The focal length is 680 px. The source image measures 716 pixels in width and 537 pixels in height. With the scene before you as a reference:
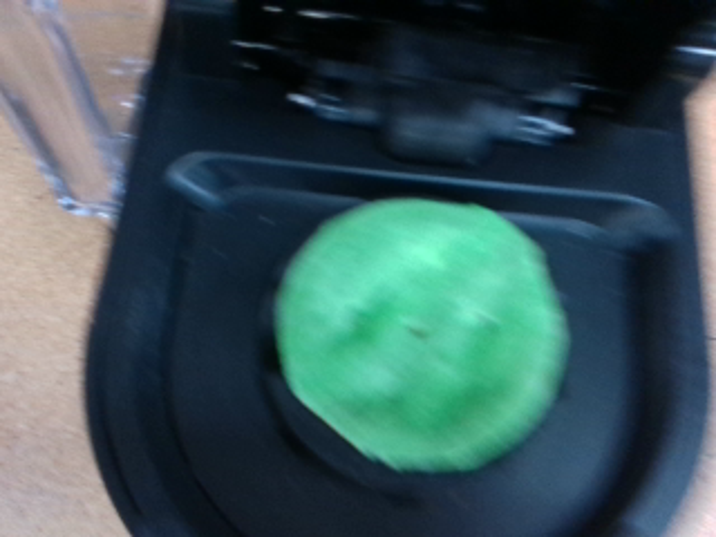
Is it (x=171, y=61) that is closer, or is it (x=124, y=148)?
(x=171, y=61)

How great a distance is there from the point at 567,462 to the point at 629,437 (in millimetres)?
14

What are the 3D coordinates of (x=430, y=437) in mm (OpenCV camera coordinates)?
(11, 30, 123)

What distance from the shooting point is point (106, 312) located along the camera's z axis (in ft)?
0.400

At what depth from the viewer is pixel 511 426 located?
0.126 meters

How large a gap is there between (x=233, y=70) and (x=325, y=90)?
0.74 inches

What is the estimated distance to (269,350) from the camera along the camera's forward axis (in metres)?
0.131

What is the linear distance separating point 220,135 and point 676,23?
0.294 feet

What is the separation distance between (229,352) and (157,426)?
0.062 ft

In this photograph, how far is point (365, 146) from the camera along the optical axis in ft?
0.462

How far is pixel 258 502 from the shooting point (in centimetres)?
12.2

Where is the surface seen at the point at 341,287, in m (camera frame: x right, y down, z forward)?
(-0.005, 0.004, 0.130)

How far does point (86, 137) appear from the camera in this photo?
0.207m

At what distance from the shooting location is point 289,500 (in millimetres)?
123

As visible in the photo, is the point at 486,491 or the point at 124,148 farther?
the point at 124,148

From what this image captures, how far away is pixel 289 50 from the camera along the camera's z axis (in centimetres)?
14.5

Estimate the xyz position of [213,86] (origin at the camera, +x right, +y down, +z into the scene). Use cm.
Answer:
(-3.2, -3.7, 14.0)

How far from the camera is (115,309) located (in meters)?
0.122

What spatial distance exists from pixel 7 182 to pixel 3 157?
0.056 ft

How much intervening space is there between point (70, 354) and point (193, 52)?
0.297 meters
